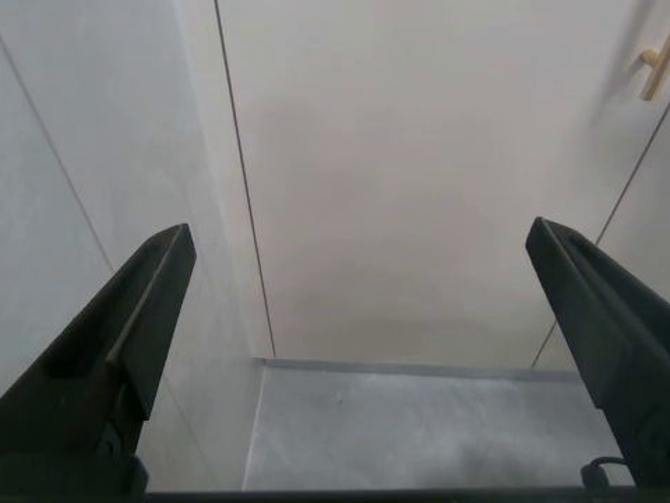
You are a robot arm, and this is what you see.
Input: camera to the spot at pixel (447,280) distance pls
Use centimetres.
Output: 56.9 cm
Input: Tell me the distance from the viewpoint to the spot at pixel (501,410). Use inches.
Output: 30.0 in
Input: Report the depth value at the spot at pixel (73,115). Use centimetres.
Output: 21.5 cm
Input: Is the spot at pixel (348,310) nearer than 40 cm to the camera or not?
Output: nope
